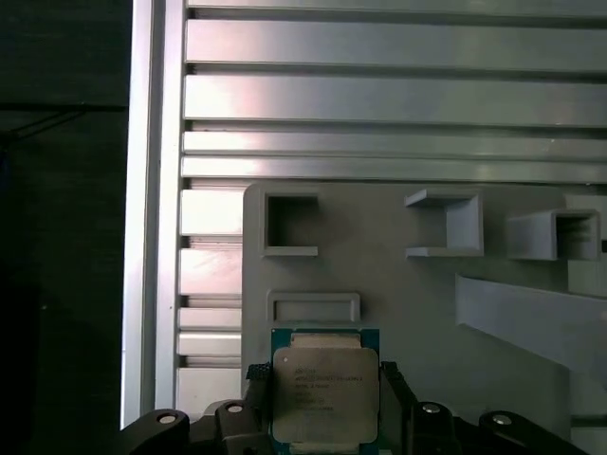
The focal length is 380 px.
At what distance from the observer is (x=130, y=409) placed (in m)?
0.25

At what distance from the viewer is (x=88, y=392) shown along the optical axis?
3.483 ft

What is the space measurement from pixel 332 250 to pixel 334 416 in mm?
117

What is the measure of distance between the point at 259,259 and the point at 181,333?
7.3 cm

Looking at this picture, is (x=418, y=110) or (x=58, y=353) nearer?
(x=418, y=110)

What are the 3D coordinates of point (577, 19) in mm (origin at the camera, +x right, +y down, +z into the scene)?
(196, -151, 265)

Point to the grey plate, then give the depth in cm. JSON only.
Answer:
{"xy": [398, 294], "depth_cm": 24.8}

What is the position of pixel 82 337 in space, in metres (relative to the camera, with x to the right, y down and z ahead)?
(-0.628, 0.306, 1.070)

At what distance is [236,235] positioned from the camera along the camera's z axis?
255 millimetres

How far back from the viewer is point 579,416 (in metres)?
0.25

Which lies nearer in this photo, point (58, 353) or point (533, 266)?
point (533, 266)

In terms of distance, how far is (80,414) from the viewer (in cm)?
105.8

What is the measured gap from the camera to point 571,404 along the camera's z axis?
0.829 feet

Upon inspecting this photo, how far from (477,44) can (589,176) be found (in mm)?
122

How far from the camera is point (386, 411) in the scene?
137mm

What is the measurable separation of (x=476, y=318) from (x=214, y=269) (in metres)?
0.17

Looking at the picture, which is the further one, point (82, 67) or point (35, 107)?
point (82, 67)

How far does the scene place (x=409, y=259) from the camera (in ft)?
0.82
